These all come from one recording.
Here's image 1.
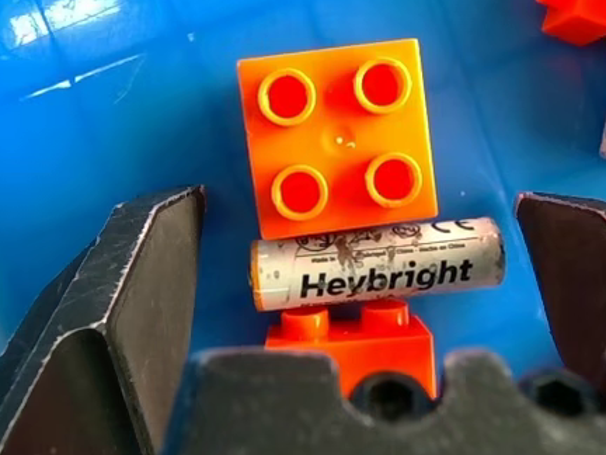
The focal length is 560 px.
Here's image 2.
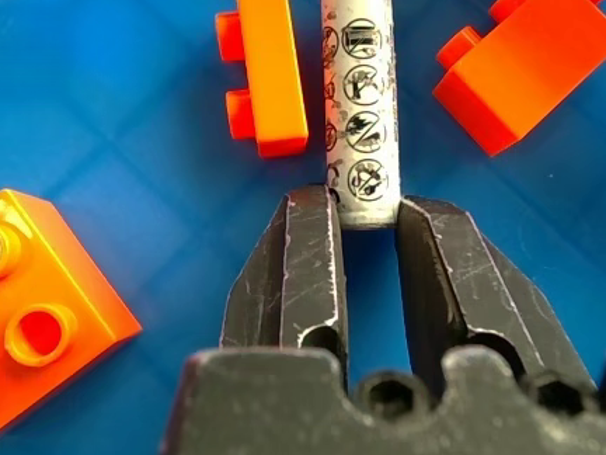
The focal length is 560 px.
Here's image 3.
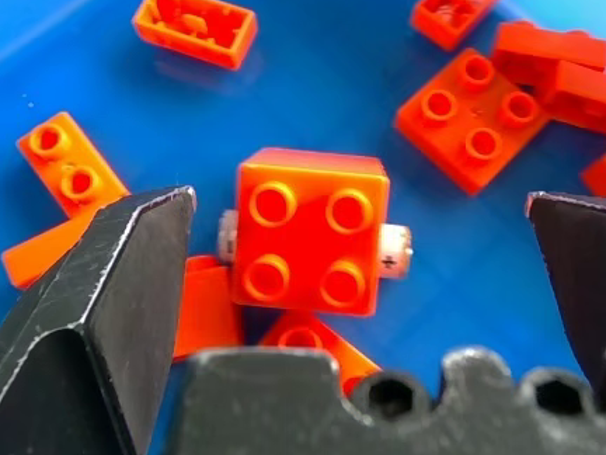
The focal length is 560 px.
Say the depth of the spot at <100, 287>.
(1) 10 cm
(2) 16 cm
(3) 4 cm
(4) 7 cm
4
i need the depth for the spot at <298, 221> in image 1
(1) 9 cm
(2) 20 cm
1
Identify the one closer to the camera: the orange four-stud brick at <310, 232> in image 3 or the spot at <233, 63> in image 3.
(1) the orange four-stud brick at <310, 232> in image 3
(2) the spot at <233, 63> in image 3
1
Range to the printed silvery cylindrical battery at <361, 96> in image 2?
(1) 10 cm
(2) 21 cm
1
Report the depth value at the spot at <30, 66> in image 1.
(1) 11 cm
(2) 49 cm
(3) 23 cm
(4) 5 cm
1
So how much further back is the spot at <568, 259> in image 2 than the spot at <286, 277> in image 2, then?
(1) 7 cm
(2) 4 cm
2
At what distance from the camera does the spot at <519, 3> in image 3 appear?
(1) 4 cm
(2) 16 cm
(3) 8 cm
2
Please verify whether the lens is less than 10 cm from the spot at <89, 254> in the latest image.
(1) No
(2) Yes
2
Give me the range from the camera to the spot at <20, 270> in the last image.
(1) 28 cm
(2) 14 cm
2
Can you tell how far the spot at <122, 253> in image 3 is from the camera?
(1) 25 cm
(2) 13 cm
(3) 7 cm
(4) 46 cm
3
